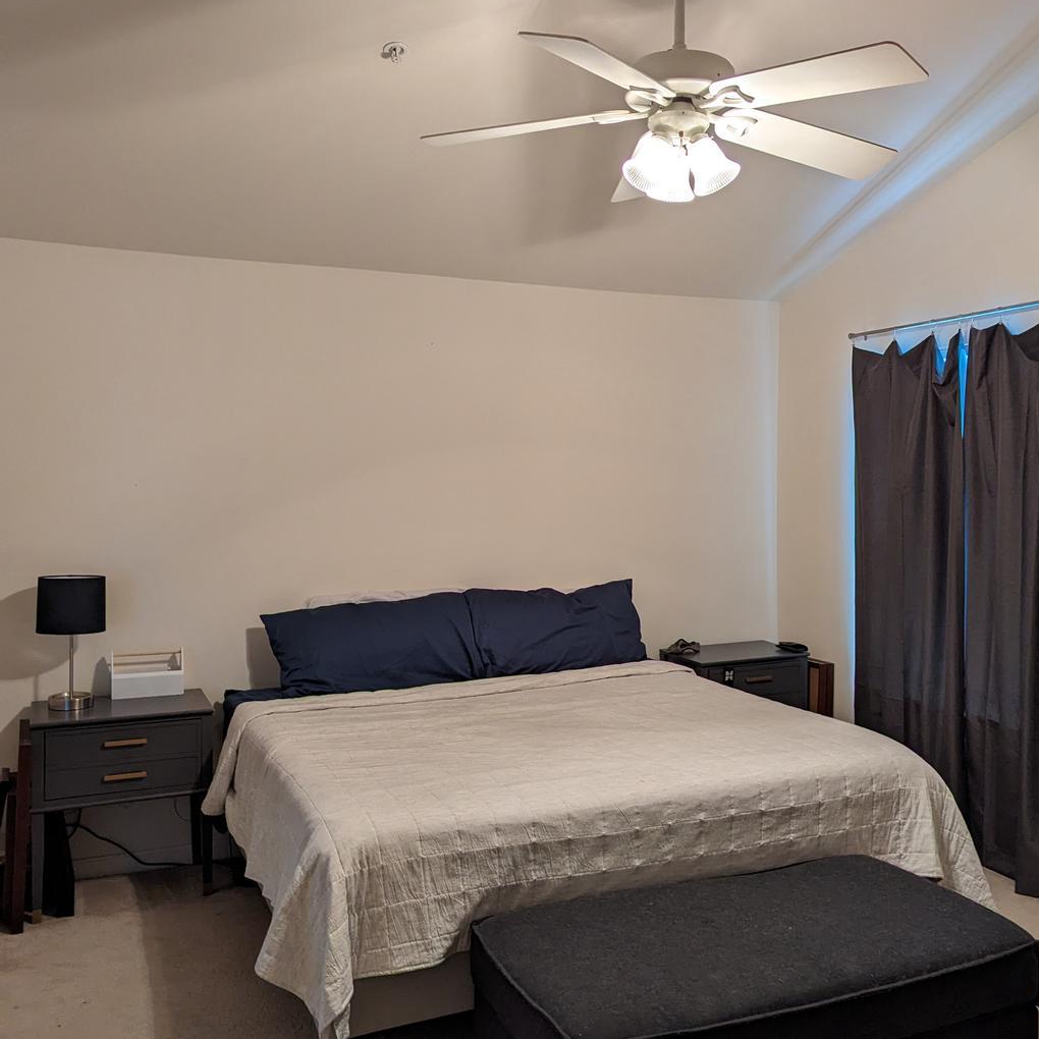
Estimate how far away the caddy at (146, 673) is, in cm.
422.7
